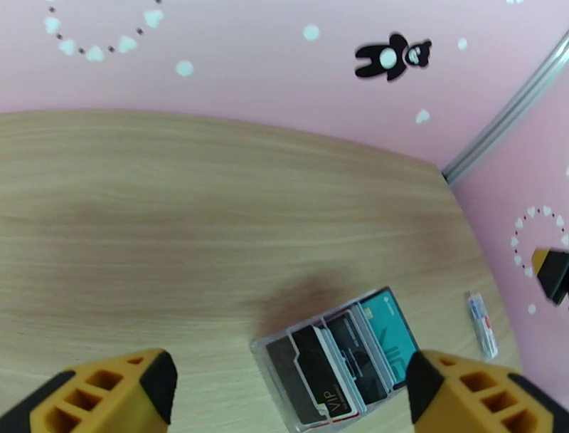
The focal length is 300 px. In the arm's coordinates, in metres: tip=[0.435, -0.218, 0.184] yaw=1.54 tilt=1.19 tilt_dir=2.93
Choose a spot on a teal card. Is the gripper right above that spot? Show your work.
Teal card: pixel (387, 332)
Where the gripper would land: (202, 394)
Offset right in the image ≈ 0.147 m
Offset up in the image ≈ 0.057 m
Image right, in the arm's axes = (cos(yaw), sin(yaw)) = (cos(1.54), sin(1.54)) = (0.031, 1.000)
Image up, in the arm's axes = (-sin(yaw), cos(yaw)) = (-1.000, 0.031)
Move = offset right * image right + offset up * image up = 0.147 * (0.031, 1.000) + 0.057 * (-1.000, 0.031) = (-0.052, 0.149) m
Goal = tip + move = (0.435, -0.218) + (-0.052, 0.149) = (0.383, -0.069) m
Distance to move = sqrt((-0.052)^2 + 0.149^2) = 0.158 m
Lined up (within 0.02 m)? 0.158 >= 0.02, so no
